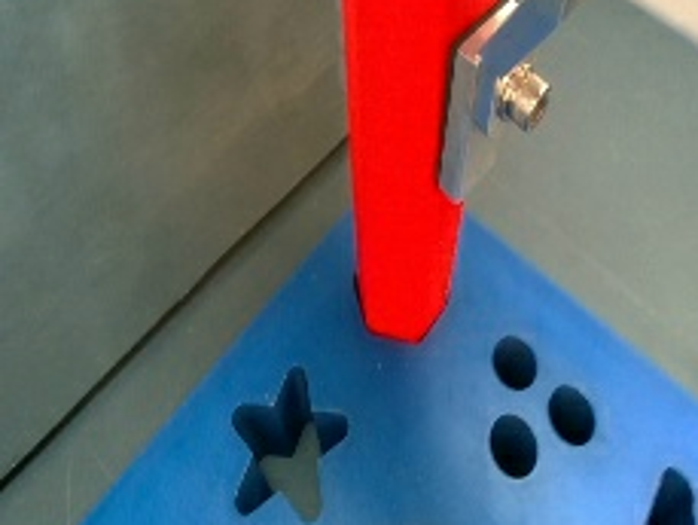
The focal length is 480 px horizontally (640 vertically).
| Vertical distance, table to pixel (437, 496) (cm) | 4.9 |
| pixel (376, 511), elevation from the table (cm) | 4.9 |
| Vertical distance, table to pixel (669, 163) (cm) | 0.0 |
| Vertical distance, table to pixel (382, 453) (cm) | 4.9 |
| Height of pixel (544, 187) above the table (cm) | 0.0 |
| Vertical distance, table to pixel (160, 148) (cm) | 5.1 |
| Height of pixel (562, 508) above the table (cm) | 5.0 |
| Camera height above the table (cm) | 23.5 |
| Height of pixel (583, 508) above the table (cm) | 5.0 |
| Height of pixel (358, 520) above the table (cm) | 4.9 |
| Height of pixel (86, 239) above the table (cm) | 4.3 |
